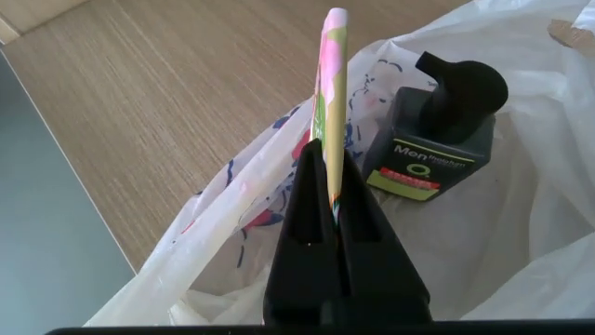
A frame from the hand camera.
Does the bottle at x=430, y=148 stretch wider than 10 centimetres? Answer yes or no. No.
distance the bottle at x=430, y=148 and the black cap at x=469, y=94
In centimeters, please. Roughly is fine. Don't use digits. Four centimetres.
